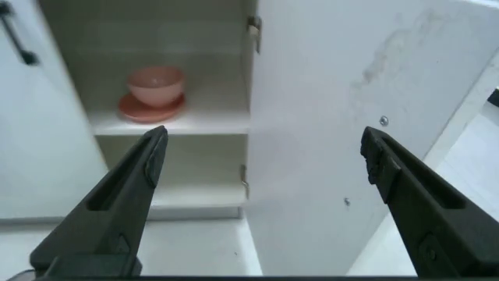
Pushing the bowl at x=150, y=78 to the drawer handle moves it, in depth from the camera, closer
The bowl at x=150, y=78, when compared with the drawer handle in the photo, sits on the right.
